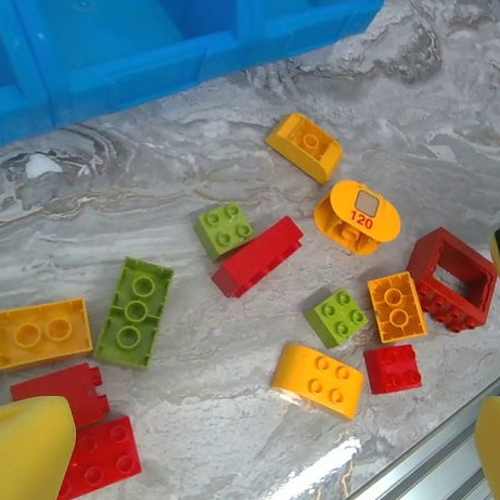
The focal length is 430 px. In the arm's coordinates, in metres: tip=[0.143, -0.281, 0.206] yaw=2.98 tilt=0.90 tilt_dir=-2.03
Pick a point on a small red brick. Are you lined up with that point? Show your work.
Small red brick: at (393, 369)
Spot straight below the gripper: (163, 433)
Offset right in the image ≈ 0.156 m
Offset up in the image ≈ 0.045 m
Image right, in the arm's axes = (cos(yaw), sin(yaw)) = (cos(2.98), sin(2.98)) = (-0.987, 0.161)
Image up, in the arm's axes = (-sin(yaw), cos(yaw)) = (-0.161, -0.987)
Move = offset right × image right + offset up × image up = 0.156 × (-0.987, 0.161) + 0.045 × (-0.161, -0.987) = (-0.161, -0.019) m
Target = tip + move = (0.143, -0.281) + (-0.161, -0.019) = (-0.018, -0.300) m
Distance to move = √((-0.161)² + (-0.019)²) = 0.162 m
Lined up (within 0.02 m)? 0.162 ≥ 0.02, so no
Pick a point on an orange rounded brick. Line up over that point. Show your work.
Orange rounded brick: at (317, 380)
Spot straight below the gripper: (163, 433)
Offset right in the image ≈ 0.094 m
Offset up in the image ≈ 0.034 m
Image right, in the arm's axes = (cos(yaw), sin(yaw)) = (cos(2.98), sin(2.98)) = (-0.987, 0.161)
Image up, in the arm's axes = (-sin(yaw), cos(yaw)) = (-0.161, -0.987)
Move = offset right × image right + offset up × image up = 0.094 × (-0.987, 0.161) + 0.034 × (-0.161, -0.987) = (-0.098, -0.018) m
Target = tip + move = (0.143, -0.281) + (-0.098, -0.018) = (0.045, -0.299) m
Distance to move = √((-0.098)² + (-0.018)²) = 0.100 m
Lined up already (within 0.02 m)? 0.100 ≥ 0.02, so no
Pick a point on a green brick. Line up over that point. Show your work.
Green brick: at (135, 311)
Spot straight below the gripper: (163, 433)
Offset right in the image ≈ -0.026 m
Offset up in the image ≈ 0.070 m
Image right, in the arm's axes = (cos(yaw), sin(yaw)) = (cos(2.98), sin(2.98)) = (-0.987, 0.161)
Image up, in the arm's axes = (-sin(yaw), cos(yaw)) = (-0.161, -0.987)
Move = offset right × image right + offset up × image up = -0.026 × (-0.987, 0.161) + 0.070 × (-0.161, -0.987) = (0.014, -0.073) m
Target = tip + move = (0.143, -0.281) + (0.014, -0.073) = (0.157, -0.354) m
Distance to move = √(0.014² + (-0.073)²) = 0.074 m
Lined up already (within 0.02 m)? 0.074 ≥ 0.02, so no
